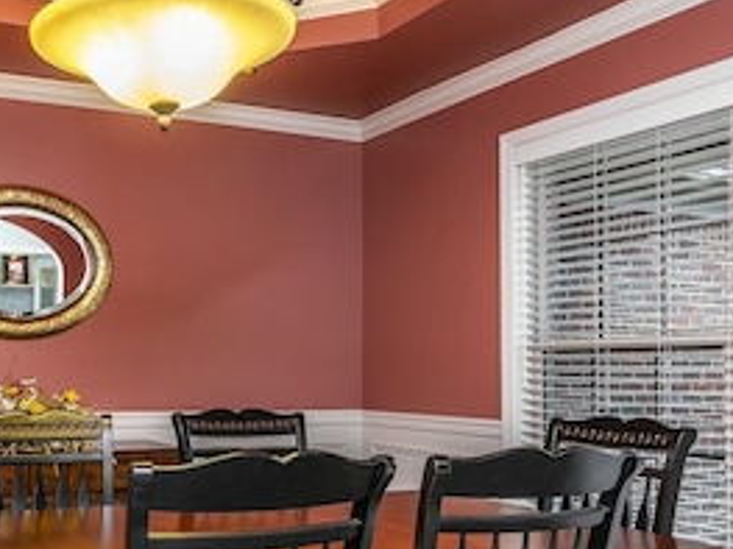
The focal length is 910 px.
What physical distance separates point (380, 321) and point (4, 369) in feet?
6.16

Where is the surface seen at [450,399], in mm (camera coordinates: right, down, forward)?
(354, 573, 4247)

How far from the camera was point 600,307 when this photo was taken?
147 inches

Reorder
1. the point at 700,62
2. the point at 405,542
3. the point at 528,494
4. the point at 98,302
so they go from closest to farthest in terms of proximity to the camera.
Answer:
1. the point at 528,494
2. the point at 405,542
3. the point at 700,62
4. the point at 98,302

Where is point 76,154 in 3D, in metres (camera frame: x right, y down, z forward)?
(-1.32, -0.55, 4.06)

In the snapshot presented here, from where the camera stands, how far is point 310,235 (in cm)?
469

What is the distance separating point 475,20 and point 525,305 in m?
1.14

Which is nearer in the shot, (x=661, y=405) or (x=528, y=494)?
(x=528, y=494)

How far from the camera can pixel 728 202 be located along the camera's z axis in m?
3.32

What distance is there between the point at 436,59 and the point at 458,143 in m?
0.42

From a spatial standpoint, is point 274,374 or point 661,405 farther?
point 274,374

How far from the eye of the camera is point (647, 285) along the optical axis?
11.7ft

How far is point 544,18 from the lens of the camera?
365 cm

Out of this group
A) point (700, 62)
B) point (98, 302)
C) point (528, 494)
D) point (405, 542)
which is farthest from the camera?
point (98, 302)

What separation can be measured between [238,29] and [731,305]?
195 cm

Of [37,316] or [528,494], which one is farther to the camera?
[37,316]

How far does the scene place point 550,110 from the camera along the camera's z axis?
3888mm

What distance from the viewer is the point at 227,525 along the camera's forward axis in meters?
2.04

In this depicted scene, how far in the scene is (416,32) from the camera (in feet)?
12.2

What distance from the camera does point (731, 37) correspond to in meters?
3.30

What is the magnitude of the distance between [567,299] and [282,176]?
1.52 metres

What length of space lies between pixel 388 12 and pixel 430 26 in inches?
6.9

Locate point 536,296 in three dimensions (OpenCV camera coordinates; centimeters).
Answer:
(66, 11, 398)
